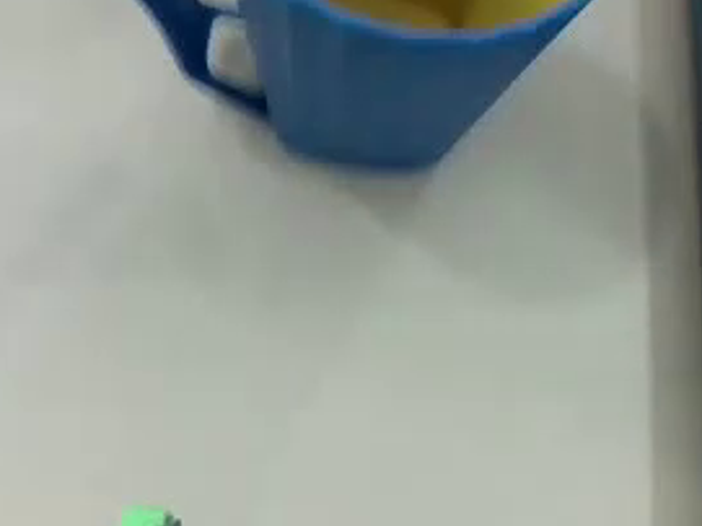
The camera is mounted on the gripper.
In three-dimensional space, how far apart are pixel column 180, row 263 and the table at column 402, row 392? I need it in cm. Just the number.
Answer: 7
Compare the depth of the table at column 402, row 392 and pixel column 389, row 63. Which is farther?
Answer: table at column 402, row 392
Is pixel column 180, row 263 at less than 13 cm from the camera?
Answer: no
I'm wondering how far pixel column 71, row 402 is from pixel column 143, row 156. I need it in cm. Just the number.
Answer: 7
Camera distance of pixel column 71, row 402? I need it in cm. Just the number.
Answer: 25
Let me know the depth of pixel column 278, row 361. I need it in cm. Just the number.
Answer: 25
